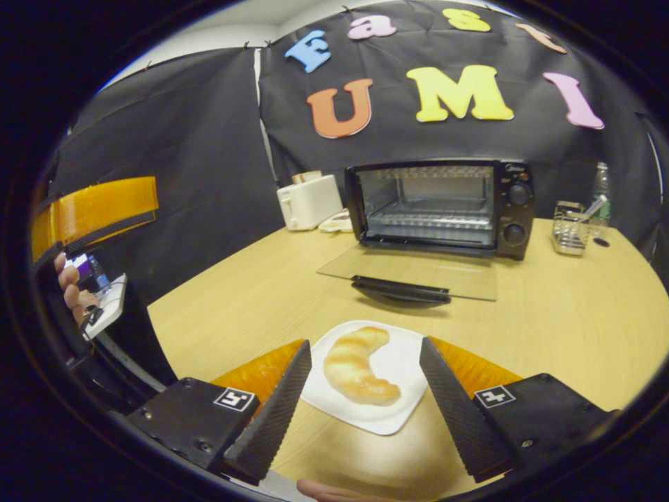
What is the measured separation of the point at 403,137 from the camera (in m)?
0.684

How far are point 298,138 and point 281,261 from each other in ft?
2.012

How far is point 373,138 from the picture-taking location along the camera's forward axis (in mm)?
732

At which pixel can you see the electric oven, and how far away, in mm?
(440,205), 512 mm

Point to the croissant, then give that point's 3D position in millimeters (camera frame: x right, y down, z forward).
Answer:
[357,365], at (18, 124, 187)

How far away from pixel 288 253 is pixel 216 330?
31.4 centimetres

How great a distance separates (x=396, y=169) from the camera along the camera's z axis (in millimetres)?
366

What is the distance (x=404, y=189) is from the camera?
22.94 inches

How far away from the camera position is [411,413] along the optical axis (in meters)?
0.138

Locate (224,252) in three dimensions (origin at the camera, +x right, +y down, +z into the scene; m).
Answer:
(-0.577, 0.003, 1.072)

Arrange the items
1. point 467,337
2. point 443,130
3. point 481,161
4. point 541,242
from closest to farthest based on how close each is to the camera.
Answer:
1. point 467,337
2. point 481,161
3. point 541,242
4. point 443,130

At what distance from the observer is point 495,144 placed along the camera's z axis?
0.513 meters

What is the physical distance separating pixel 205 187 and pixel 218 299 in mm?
780

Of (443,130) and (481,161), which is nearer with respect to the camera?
(481,161)

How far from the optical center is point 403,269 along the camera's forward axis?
14.99 inches

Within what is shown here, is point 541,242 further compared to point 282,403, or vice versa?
point 541,242

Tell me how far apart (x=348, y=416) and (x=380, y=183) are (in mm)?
495

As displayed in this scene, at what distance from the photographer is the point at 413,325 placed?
0.254 meters

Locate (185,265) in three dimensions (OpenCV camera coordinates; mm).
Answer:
(-731, 71, 908)
